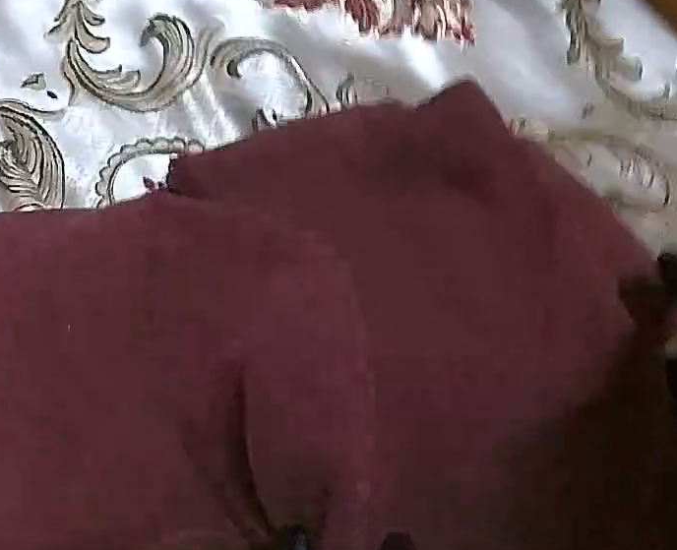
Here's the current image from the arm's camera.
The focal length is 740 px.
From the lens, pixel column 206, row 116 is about 33.4 centimeters away.
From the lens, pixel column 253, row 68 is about 33.9 centimeters away.
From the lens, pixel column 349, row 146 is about 28.5 centimeters away.
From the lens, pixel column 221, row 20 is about 35.0 centimeters away.
